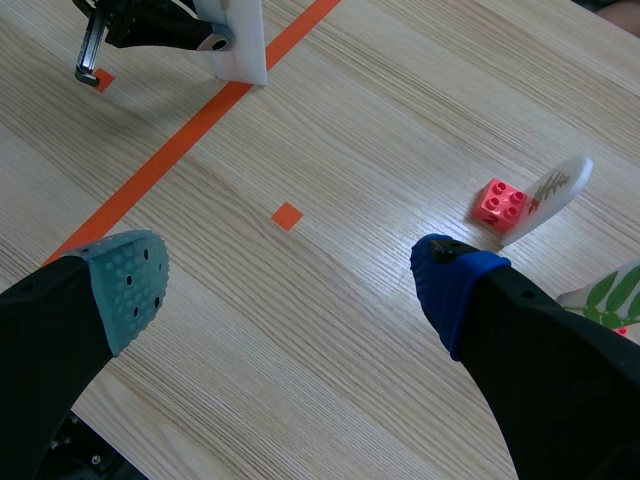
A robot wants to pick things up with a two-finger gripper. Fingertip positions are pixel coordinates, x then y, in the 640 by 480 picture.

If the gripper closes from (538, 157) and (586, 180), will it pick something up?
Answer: Yes

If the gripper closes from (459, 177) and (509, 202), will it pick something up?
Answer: No

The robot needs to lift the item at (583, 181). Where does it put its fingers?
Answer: [[522, 175], [591, 192]]

